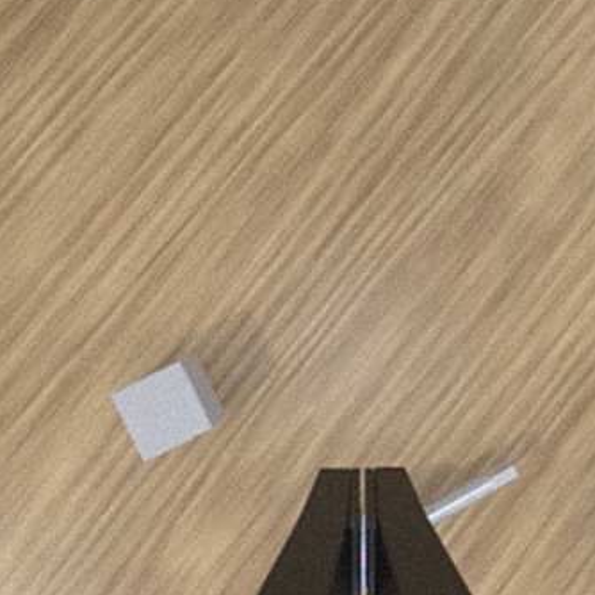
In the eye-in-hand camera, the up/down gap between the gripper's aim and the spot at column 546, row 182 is 3 inches up.
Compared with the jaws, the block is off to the left.
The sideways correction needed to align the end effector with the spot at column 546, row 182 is 3 inches to the right.
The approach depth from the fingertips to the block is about 4 inches.
